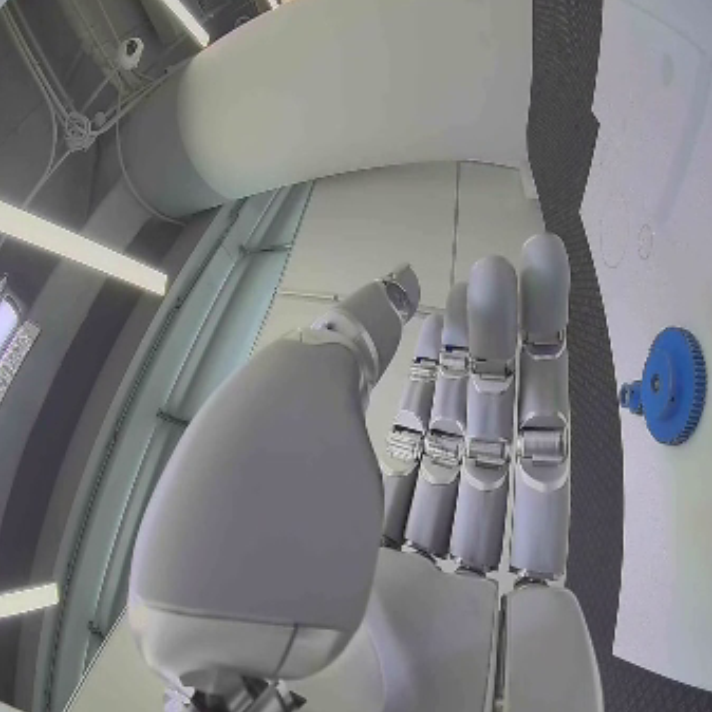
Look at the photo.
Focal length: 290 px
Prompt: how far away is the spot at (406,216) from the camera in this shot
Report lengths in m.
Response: About 1.51 m.

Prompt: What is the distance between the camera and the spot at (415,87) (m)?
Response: Maybe 0.93 m.

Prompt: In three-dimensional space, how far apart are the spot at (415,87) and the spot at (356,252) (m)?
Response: Close to 0.71 m.

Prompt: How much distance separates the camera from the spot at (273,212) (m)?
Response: Roughly 2.27 m from the viewpoint.

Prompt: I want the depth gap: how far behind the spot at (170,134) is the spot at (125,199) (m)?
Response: By about 0.19 m.

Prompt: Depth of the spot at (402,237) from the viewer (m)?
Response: Close to 1.45 m.

